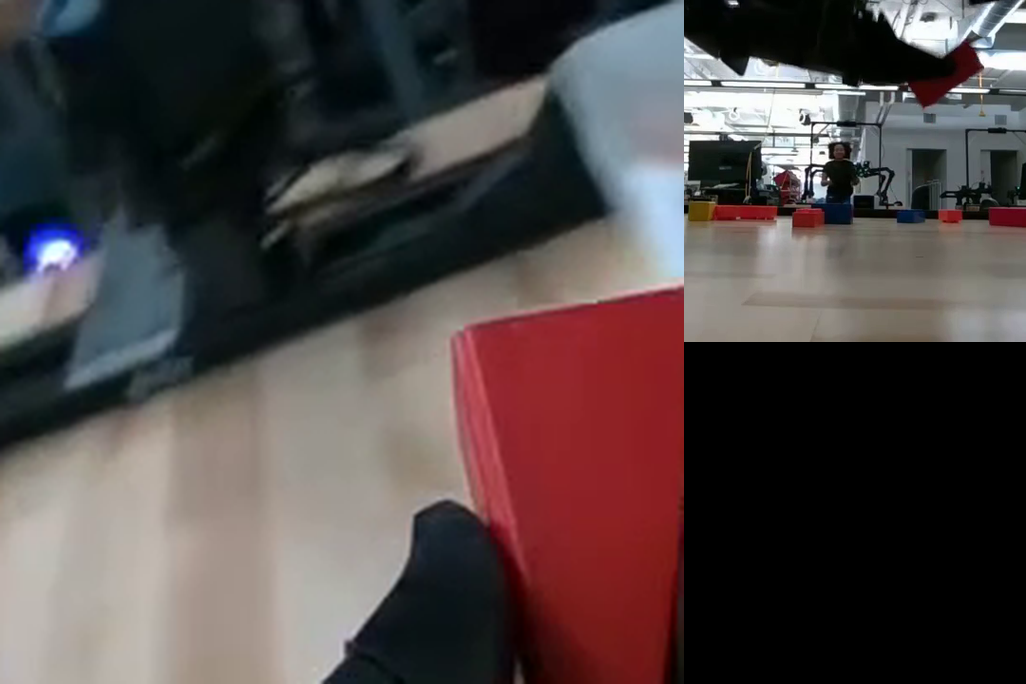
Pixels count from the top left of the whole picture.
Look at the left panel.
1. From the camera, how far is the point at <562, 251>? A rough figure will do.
466mm
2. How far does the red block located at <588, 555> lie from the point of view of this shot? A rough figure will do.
90mm
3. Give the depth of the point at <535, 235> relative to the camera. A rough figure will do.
475mm
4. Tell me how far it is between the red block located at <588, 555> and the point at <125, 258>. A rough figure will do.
505mm
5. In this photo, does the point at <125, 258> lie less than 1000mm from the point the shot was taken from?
yes
